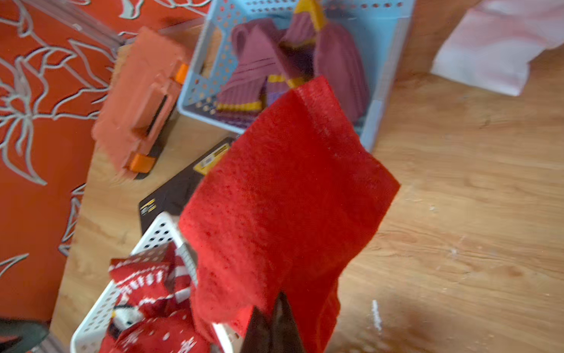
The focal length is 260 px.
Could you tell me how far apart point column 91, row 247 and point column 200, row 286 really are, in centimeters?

about 66.8 centimeters

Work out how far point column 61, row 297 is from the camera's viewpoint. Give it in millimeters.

about 628 millimeters

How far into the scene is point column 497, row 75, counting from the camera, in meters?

about 0.259 meters

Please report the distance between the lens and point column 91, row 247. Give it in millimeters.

about 600 millimeters

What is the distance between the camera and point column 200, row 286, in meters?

about 0.096 meters

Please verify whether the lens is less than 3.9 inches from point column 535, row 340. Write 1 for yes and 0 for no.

0

